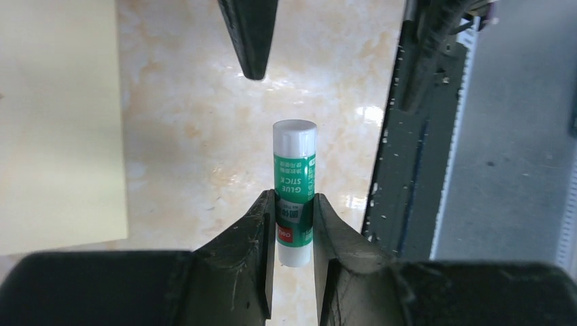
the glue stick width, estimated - 1.8 centimetres
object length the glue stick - 7.4 centimetres
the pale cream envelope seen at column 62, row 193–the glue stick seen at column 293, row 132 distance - 20.1 centimetres
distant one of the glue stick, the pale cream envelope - the pale cream envelope
